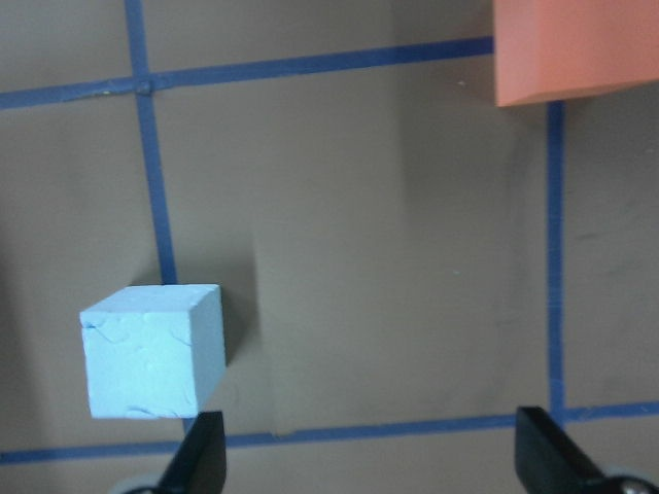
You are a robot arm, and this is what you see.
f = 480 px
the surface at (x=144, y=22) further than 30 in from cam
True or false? False
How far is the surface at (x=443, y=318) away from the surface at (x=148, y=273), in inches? 7.5 in
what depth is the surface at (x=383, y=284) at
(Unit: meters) 0.301 m
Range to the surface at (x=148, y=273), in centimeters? 30.5 cm
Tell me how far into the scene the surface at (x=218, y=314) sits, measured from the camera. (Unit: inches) 11.9 in
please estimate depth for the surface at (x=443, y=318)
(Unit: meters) 0.304 m
